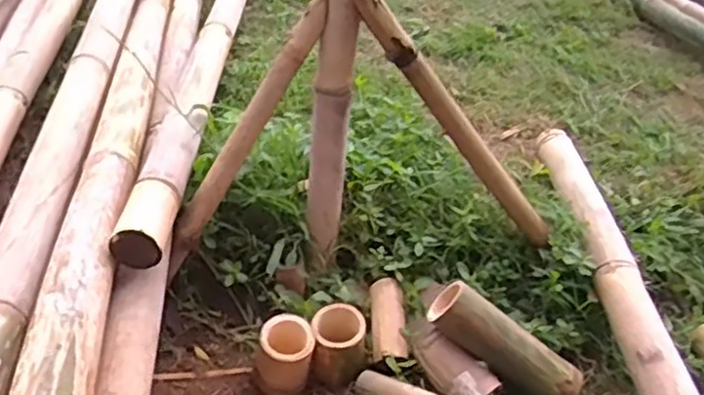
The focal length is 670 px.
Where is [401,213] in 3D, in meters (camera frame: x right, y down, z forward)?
(0.092, 0.028, 1.231)

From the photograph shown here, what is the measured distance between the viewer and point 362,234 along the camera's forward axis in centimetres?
114.5

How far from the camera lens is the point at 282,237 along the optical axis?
1121 mm

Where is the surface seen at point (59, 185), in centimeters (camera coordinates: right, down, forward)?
(-42.0, -1.8, 98.1)

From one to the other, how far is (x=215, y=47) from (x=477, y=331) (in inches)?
31.43

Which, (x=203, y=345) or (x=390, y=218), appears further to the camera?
(x=390, y=218)

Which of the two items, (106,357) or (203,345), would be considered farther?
(203,345)

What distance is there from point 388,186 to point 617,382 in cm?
50.5

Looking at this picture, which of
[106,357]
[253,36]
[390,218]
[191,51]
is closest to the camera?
[106,357]

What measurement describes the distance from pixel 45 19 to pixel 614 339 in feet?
4.378

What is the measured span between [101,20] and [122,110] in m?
0.341

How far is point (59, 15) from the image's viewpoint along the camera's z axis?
153.2 cm

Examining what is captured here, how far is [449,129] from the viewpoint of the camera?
3.360ft

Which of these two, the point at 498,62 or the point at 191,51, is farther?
the point at 498,62

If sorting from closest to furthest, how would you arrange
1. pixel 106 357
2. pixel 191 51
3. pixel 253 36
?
pixel 106 357 → pixel 191 51 → pixel 253 36

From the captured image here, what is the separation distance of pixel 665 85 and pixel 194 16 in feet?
3.957

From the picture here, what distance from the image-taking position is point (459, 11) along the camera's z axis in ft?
6.557

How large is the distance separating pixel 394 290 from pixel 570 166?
0.460 metres

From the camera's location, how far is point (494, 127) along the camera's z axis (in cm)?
149.8

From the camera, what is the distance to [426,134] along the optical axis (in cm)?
134.1

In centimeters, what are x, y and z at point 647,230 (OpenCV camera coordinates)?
(56.0, 6.3, 124.0)

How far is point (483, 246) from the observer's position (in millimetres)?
1137

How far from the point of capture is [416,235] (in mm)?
1148
